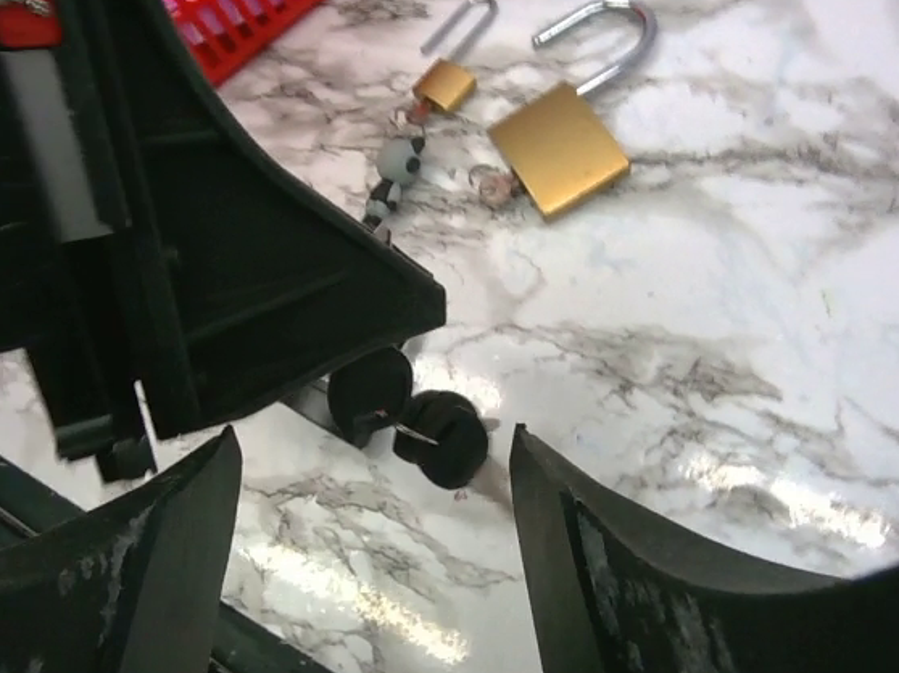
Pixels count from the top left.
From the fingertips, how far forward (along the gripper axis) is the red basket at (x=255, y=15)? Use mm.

364 millimetres

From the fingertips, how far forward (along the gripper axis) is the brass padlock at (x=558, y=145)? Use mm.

221 millimetres

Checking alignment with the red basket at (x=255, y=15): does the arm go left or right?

left

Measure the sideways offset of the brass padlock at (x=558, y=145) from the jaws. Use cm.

right: 9.1 centimetres

